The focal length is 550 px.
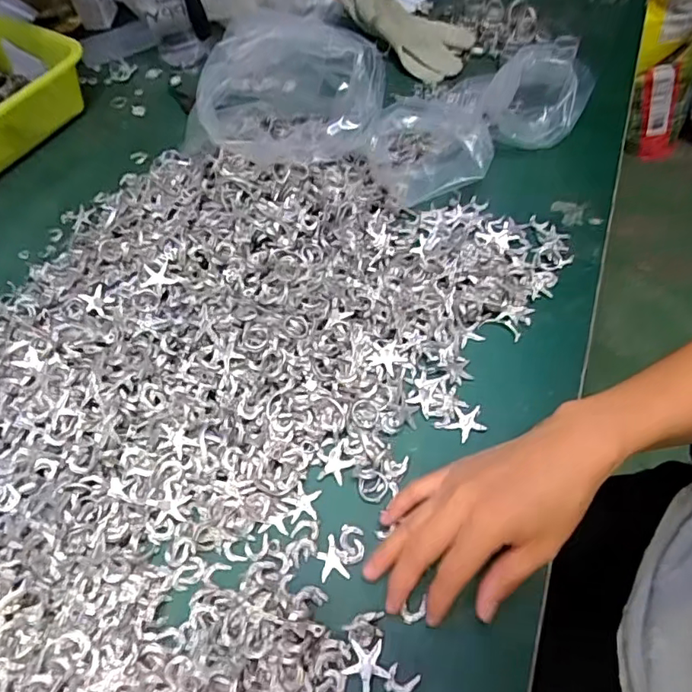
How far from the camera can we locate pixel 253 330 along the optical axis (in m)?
0.437

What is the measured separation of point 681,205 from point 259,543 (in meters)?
1.565

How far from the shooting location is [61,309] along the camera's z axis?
458mm

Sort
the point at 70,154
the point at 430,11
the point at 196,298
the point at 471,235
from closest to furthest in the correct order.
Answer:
1. the point at 196,298
2. the point at 471,235
3. the point at 70,154
4. the point at 430,11

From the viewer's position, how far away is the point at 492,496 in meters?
0.307

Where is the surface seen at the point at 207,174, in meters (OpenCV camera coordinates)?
(-0.135, -0.167, 0.538)

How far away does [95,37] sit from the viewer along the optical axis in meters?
0.779

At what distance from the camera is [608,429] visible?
327 mm

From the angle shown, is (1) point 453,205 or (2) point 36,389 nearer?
(2) point 36,389

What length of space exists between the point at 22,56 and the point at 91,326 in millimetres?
459

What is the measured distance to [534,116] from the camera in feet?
1.972

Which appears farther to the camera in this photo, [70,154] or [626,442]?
[70,154]

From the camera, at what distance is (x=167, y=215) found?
495 mm

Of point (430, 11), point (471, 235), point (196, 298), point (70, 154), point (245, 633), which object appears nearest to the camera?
point (245, 633)

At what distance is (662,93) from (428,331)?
149.8 centimetres

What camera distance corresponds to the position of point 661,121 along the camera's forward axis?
1565mm

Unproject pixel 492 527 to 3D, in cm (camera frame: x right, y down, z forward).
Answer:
(8.1, 10.1, 30.1)

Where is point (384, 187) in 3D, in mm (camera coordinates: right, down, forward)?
(38, -154, 538)

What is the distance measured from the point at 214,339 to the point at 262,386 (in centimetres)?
5.6

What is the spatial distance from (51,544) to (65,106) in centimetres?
53.2

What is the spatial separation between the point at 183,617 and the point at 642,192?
1584 mm

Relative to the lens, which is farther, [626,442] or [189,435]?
[189,435]

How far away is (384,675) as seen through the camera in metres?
0.315
